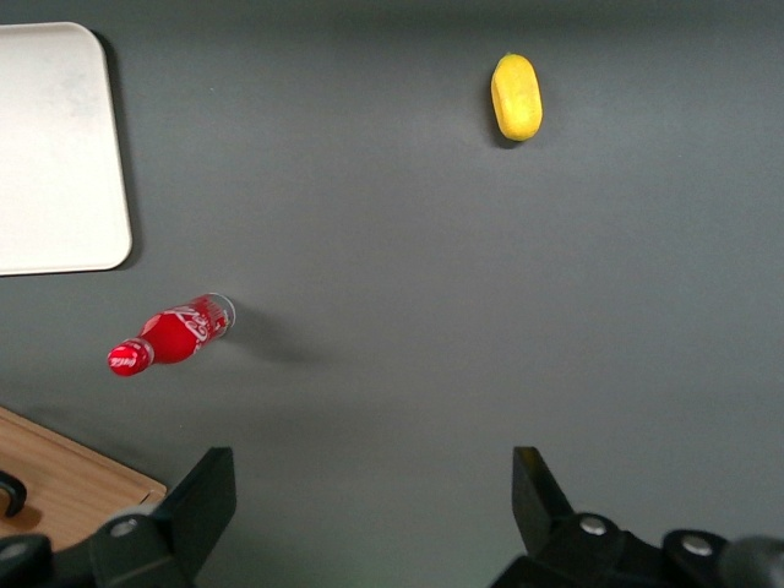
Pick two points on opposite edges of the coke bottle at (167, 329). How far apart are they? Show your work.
True size ~ 5.2 cm
Endpoints: (159, 312), (183, 360)
Size in pixels = sqrt((183 - 159)**2 + (360 - 312)**2) = 54 px
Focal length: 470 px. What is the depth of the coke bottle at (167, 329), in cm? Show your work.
Depth = focal length * true size / size in pixels = 470 * 5.2 / 54 = 45.3 cm
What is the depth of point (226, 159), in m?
0.528
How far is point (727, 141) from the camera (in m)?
0.528
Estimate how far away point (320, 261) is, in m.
0.545
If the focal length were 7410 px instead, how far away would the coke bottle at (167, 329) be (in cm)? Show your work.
Depth = focal length * true size / size in pixels = 7410 * 5.2 / 54 = 713.6 cm
